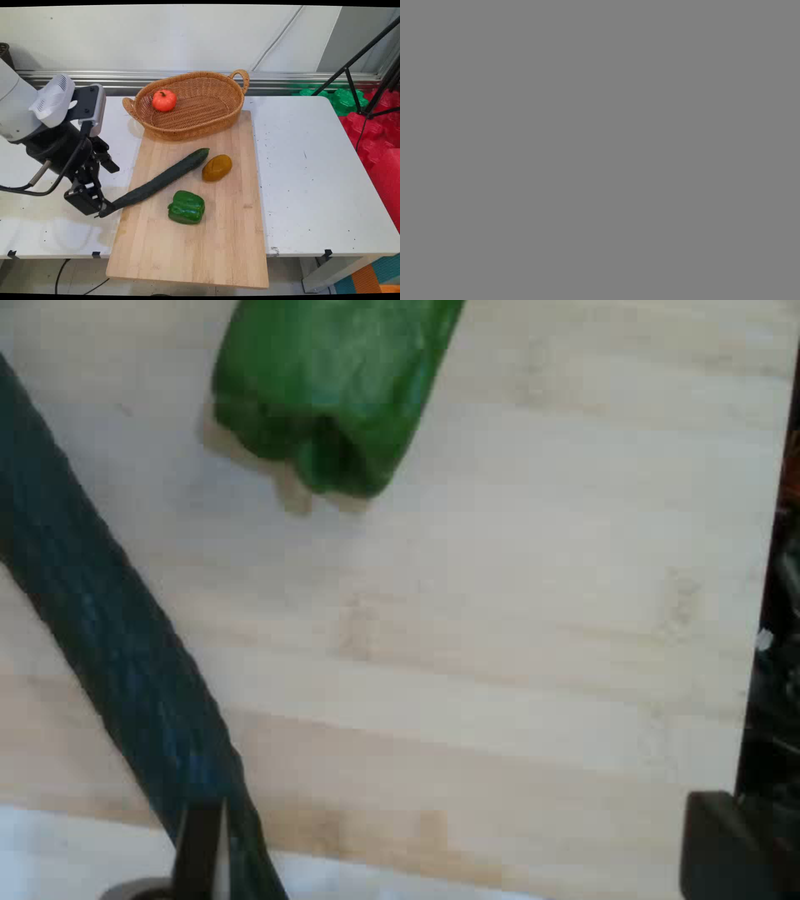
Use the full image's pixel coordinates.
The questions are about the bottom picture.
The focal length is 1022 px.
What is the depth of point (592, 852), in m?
0.36
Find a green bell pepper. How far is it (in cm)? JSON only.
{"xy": [346, 351], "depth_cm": 31.1}
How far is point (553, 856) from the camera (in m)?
0.36
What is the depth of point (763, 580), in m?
0.37
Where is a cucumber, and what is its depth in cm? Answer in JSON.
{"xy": [56, 565], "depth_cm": 33.9}
